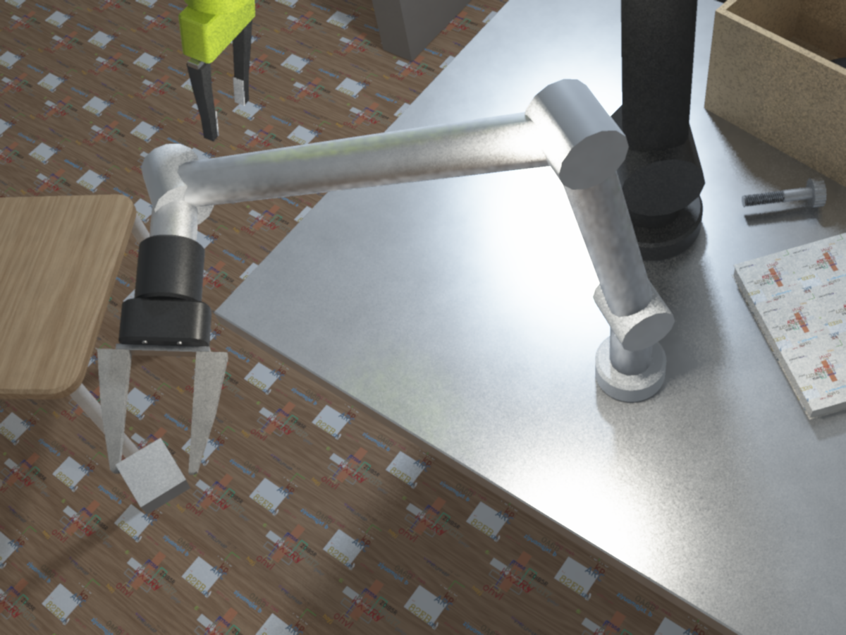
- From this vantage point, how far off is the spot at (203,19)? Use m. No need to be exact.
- roughly 1.0 metres
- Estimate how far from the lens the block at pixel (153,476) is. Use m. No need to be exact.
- roughly 0.9 metres
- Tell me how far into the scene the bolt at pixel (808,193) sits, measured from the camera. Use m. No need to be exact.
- roughly 1.3 metres
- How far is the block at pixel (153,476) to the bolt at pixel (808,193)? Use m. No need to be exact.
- roughly 0.9 metres
